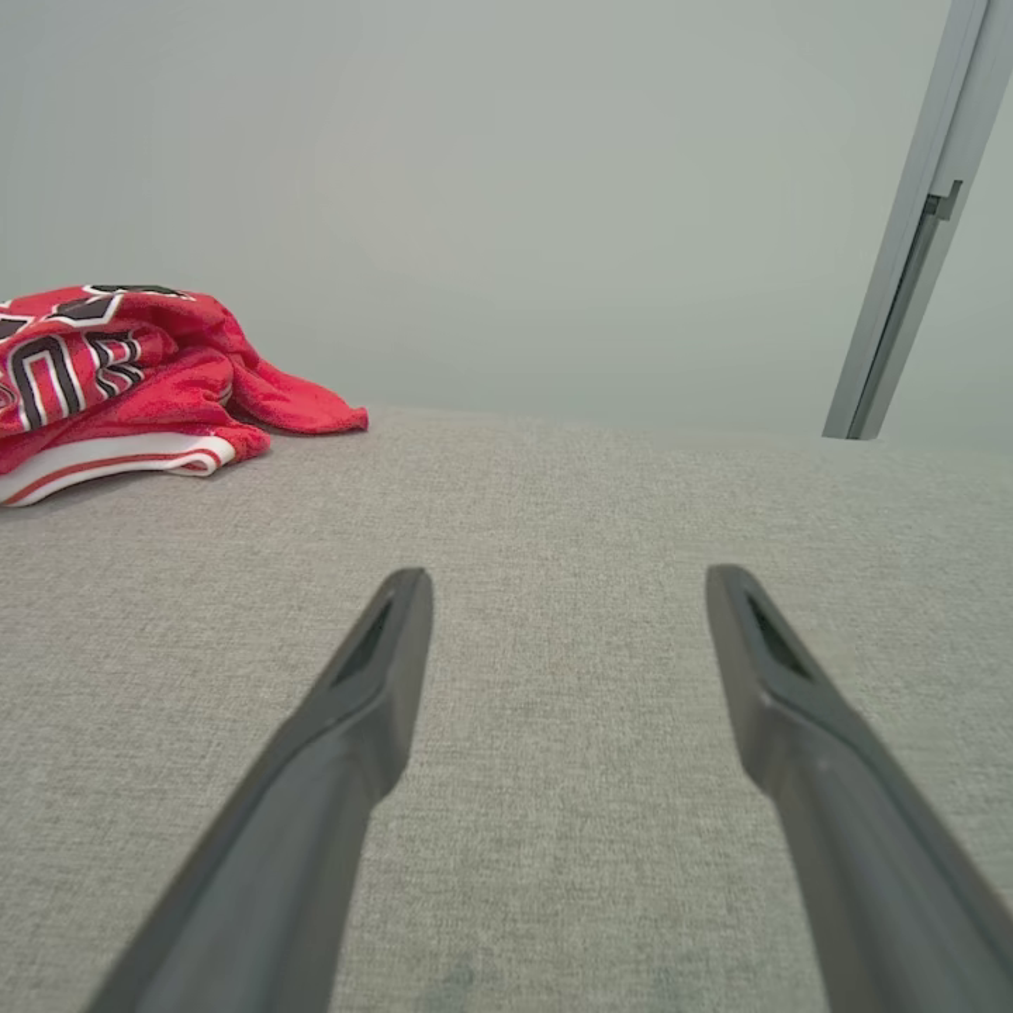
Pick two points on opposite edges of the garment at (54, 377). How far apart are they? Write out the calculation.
True size ≈ 8.6 cm
Edge pixels: (41, 292), (72, 482)
Apparent size = √((72 - 41)² + (482 - 292)²) = 193 px
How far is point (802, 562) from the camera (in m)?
0.292
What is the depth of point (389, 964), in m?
0.153
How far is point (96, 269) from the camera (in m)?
0.631
